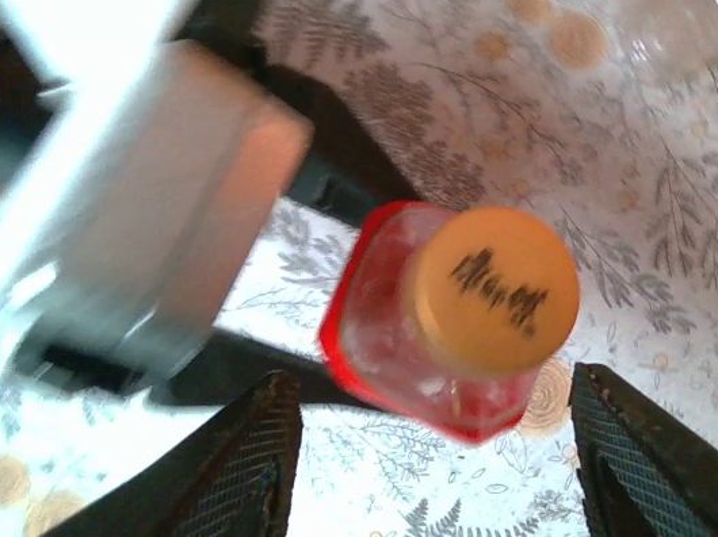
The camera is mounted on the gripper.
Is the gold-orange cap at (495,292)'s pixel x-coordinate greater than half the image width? yes
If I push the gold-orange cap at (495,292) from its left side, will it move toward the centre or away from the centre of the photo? away from the centre
